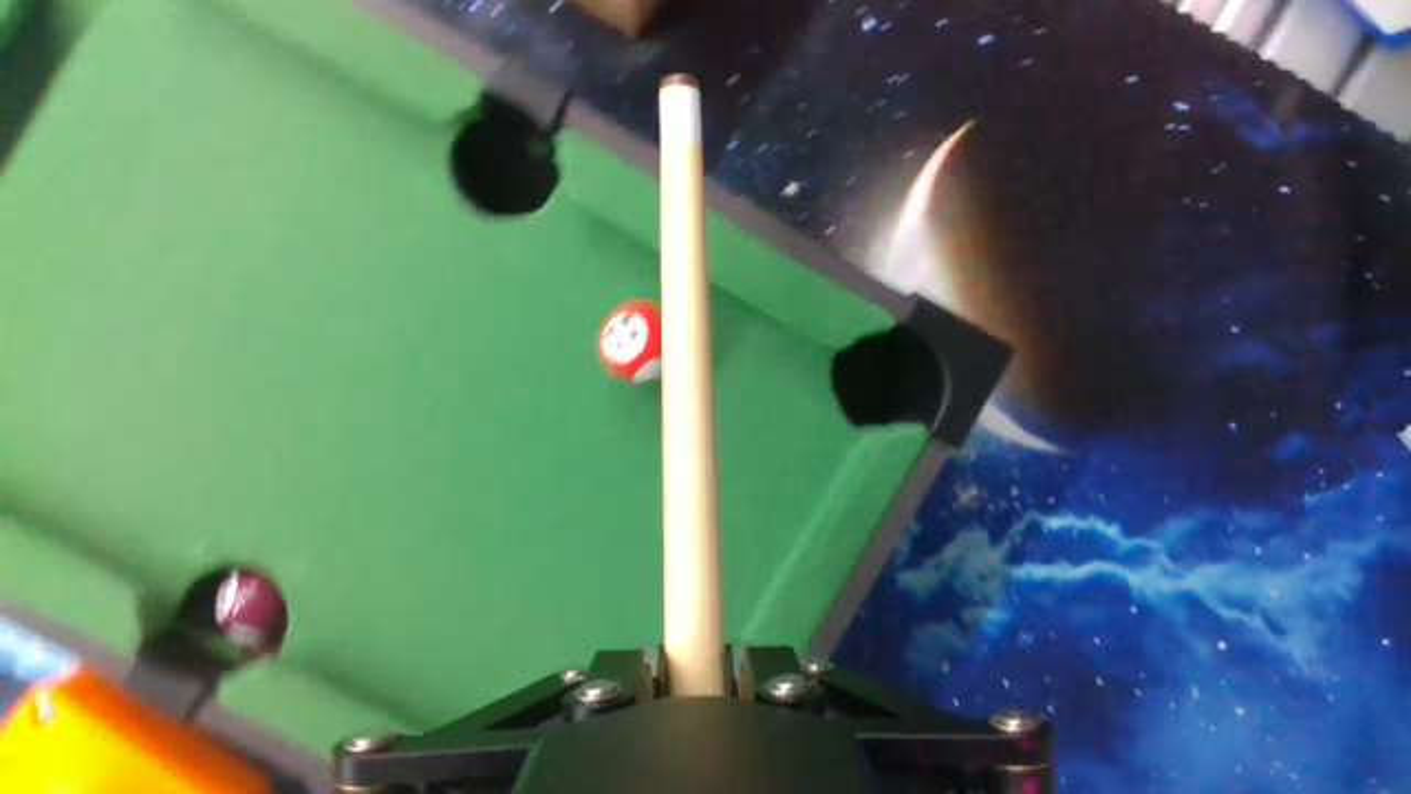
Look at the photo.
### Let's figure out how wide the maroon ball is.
2.2 cm.

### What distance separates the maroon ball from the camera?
32.1 cm.

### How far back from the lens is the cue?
16.3 cm.

